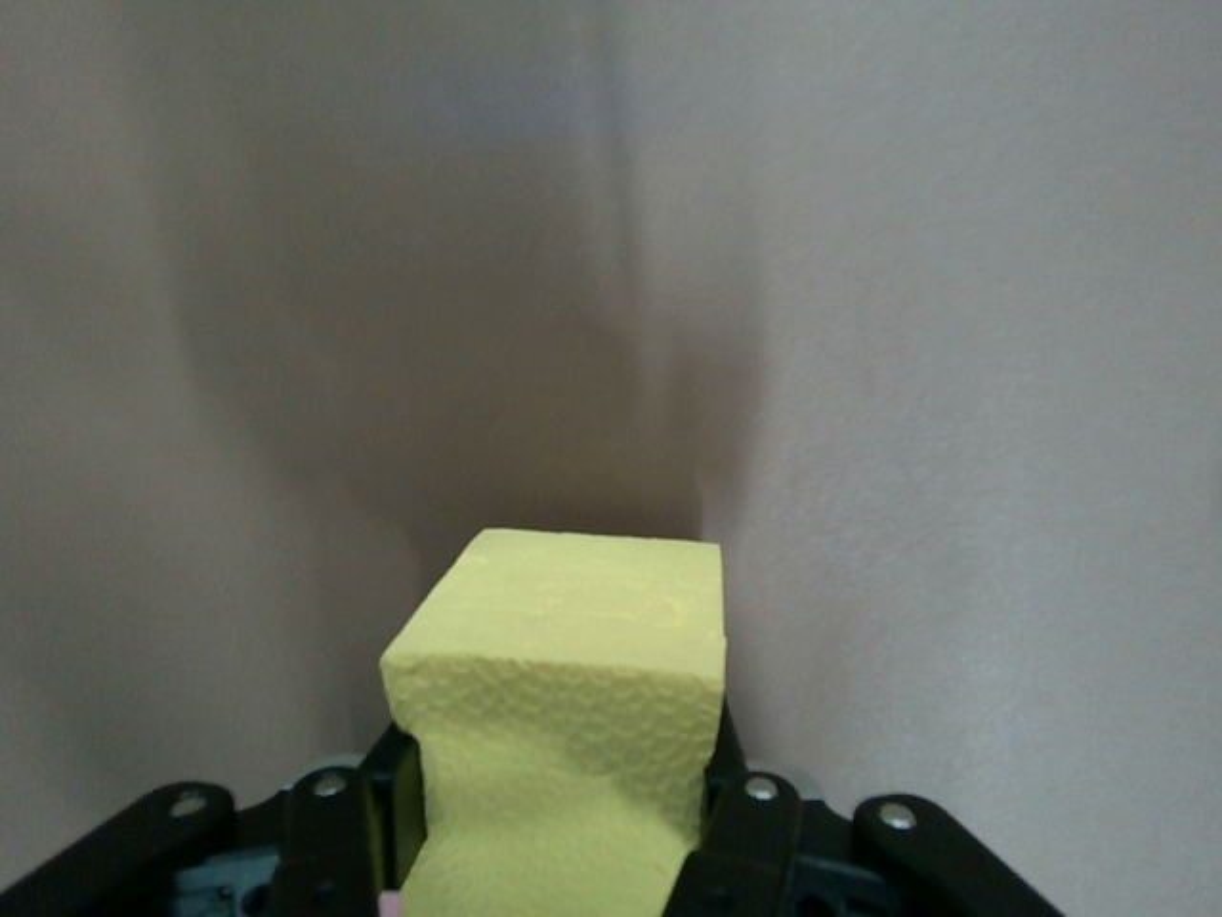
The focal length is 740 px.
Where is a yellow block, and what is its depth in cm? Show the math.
Pixel: (554, 679)
Endpoints: (398, 723), (716, 723)
Apparent size = 716 − 398 = 318 px
Physical size ≈ 5.3 cm
Distance = focal length × physical size ÷ apparent size = 740 × 5.3 ÷ 318 = 12.3 cm
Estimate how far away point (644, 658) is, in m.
0.120
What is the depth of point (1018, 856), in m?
0.209
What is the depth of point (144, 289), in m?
0.188
